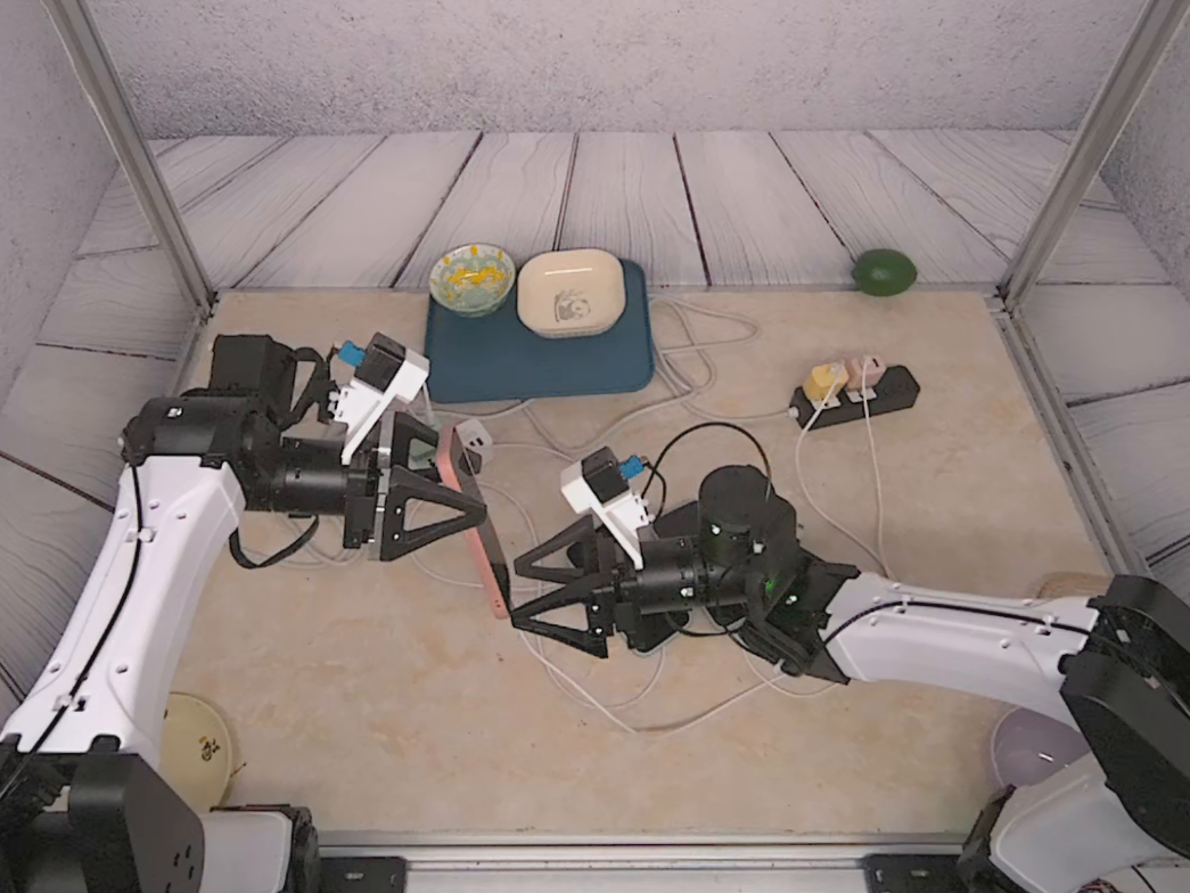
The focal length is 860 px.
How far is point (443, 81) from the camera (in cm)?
102.8
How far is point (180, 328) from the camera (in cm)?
124.1
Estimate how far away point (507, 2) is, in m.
0.956
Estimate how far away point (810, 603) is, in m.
0.636
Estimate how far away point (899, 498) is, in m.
1.009
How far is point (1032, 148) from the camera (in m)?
1.093
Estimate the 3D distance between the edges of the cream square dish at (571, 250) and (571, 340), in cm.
13.8
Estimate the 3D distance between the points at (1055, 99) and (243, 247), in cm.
107.3
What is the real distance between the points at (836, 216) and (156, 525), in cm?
96.5
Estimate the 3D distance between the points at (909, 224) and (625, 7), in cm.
51.6
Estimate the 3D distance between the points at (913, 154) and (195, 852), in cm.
105.7
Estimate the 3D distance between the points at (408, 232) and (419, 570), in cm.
48.1
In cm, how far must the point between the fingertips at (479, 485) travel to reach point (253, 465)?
17.6
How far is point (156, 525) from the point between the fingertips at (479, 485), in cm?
24.3
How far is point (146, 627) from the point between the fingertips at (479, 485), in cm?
26.9
